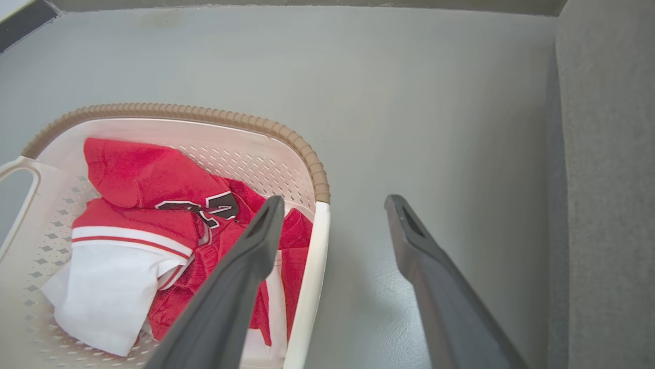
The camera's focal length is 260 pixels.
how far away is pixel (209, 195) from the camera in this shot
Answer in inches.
10.3in
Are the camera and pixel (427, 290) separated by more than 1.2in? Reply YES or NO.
YES
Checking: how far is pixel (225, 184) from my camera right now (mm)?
278mm
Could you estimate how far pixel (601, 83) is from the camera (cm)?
18.8cm
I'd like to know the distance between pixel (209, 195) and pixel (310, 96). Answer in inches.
7.0in
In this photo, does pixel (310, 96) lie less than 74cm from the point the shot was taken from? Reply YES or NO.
YES
